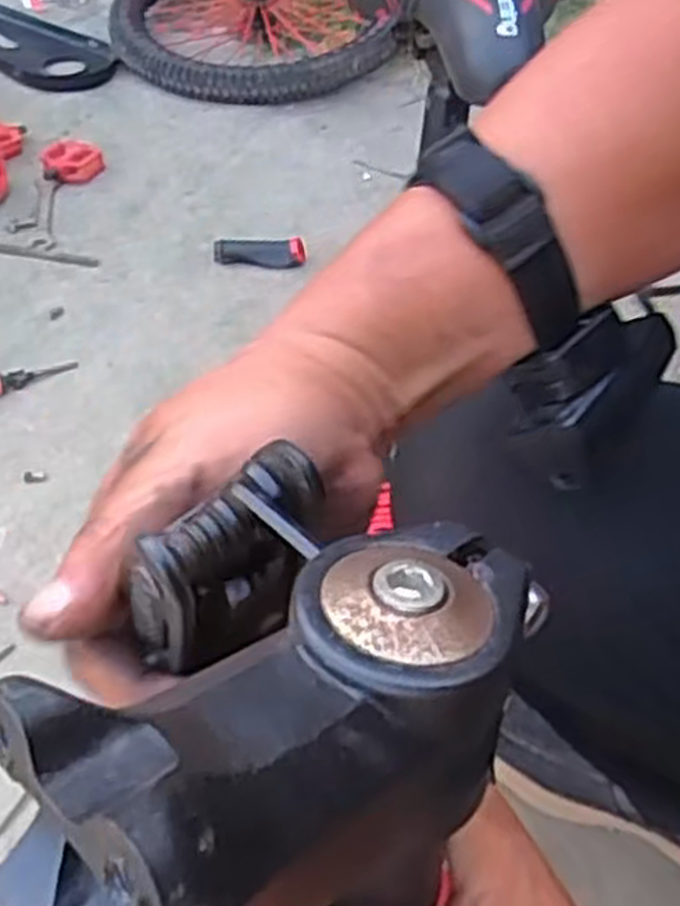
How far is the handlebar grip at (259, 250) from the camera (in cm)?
119.7
